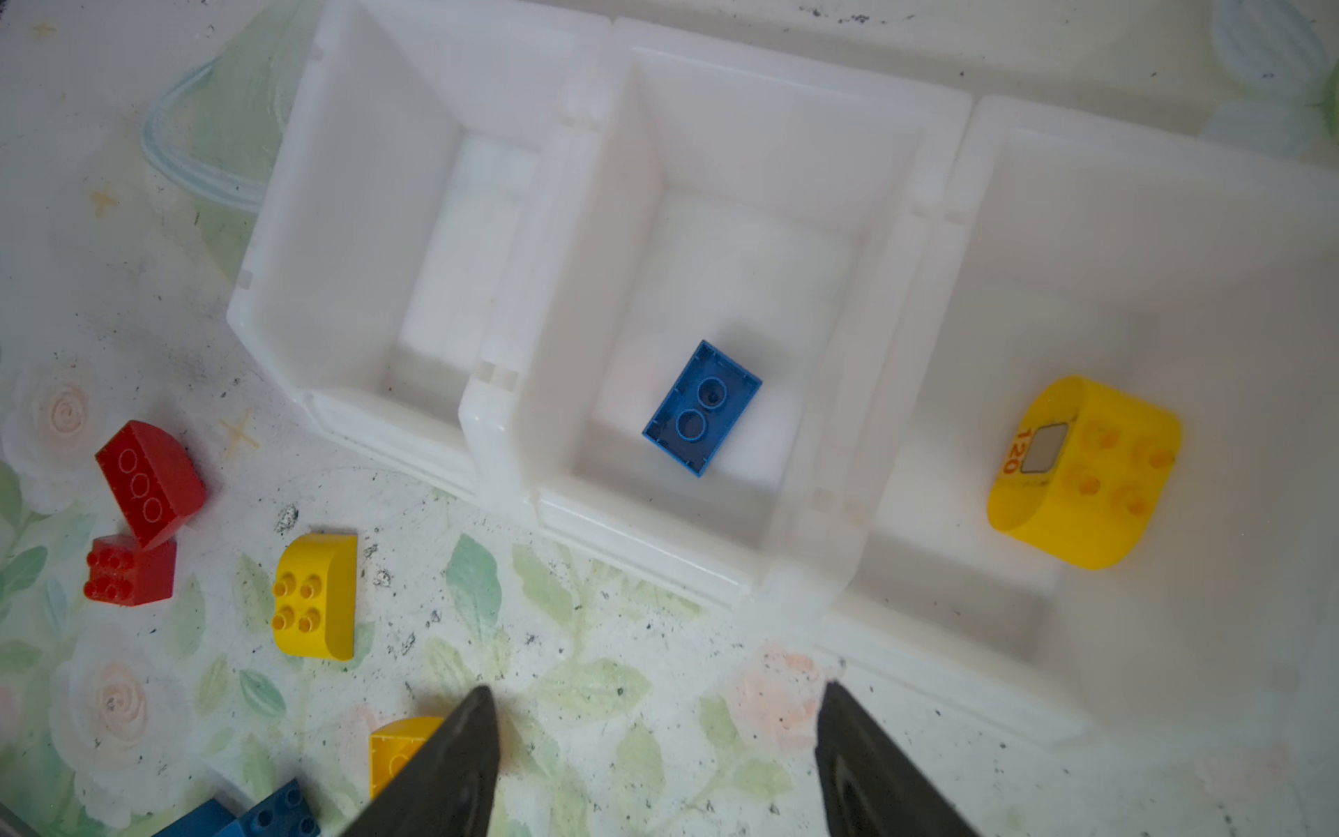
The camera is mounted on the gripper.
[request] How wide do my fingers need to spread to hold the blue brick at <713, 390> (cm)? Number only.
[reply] 3.1
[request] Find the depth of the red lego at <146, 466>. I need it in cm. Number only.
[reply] 26.5
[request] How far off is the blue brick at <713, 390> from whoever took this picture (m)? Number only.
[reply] 0.208
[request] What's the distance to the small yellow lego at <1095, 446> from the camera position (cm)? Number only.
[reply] 16.3
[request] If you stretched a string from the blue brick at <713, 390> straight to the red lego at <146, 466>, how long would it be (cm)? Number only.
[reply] 32.1
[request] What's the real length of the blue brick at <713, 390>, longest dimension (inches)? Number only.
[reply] 1.9
